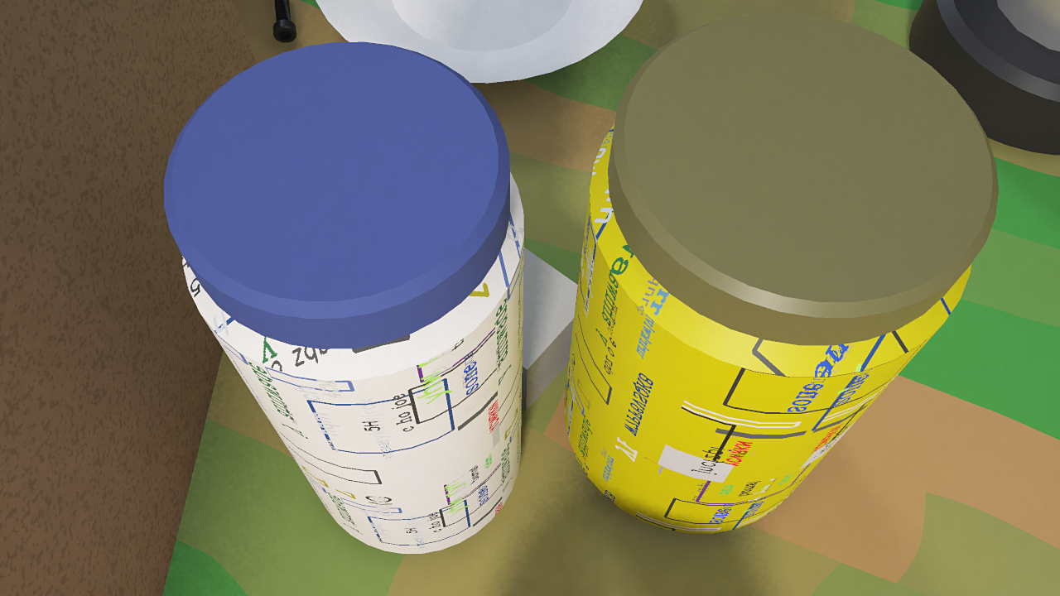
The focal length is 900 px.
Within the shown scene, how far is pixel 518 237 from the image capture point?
6.72 inches

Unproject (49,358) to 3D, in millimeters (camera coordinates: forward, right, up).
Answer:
(197, -105, -13)

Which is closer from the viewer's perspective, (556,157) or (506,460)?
(506,460)

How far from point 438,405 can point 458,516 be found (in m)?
0.078

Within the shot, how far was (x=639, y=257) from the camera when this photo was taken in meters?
0.174

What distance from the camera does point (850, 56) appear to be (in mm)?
184

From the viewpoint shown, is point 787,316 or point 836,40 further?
point 836,40

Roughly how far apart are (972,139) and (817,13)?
0.770 feet

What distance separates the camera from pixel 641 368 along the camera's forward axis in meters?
0.195

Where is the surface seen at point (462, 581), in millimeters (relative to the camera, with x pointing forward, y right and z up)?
(269, -20, -85)

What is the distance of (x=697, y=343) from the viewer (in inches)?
6.83

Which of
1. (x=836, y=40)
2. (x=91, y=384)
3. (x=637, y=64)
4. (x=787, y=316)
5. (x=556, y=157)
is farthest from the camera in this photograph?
(x=637, y=64)

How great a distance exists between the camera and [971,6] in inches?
13.43

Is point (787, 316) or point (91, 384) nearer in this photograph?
point (787, 316)

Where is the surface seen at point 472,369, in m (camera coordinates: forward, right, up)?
(0.175, -0.011, -0.014)

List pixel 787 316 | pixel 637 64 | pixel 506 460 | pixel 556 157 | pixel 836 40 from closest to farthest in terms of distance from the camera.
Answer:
pixel 787 316 < pixel 836 40 < pixel 506 460 < pixel 556 157 < pixel 637 64

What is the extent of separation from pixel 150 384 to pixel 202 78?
94mm

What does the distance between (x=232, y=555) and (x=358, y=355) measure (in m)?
0.147

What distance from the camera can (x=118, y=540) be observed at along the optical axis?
236 millimetres

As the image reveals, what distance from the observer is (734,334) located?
0.171m

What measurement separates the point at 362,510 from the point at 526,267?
94mm

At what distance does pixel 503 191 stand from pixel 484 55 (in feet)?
0.736

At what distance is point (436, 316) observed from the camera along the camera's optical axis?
0.504 feet
